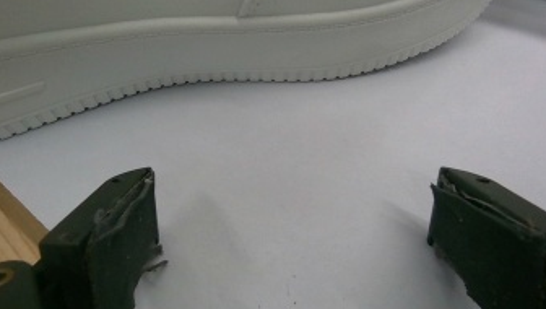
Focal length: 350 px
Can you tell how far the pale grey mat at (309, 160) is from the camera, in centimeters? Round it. 12 cm.
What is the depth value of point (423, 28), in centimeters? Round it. 14 cm.
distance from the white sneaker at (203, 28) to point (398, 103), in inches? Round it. 3 in.
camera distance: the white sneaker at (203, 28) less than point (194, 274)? No.
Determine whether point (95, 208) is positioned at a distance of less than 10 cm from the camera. Yes.
